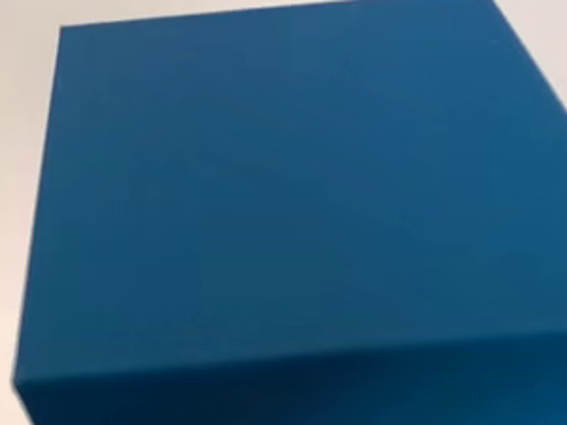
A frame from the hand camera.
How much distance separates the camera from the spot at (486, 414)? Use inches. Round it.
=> 2 inches.
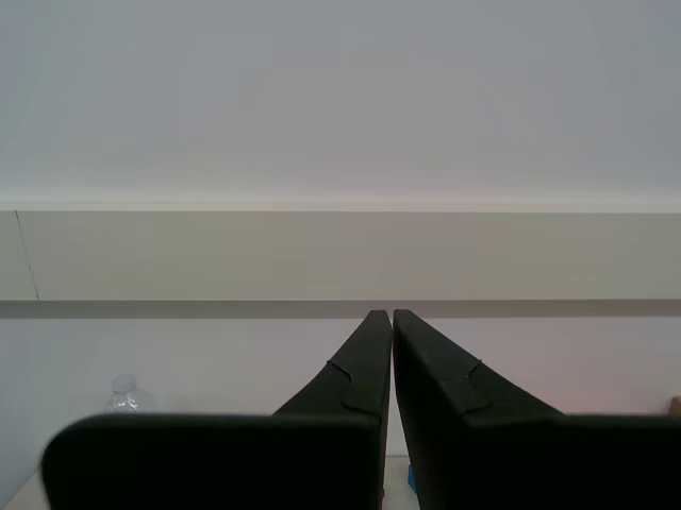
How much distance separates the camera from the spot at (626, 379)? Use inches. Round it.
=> 20 inches.
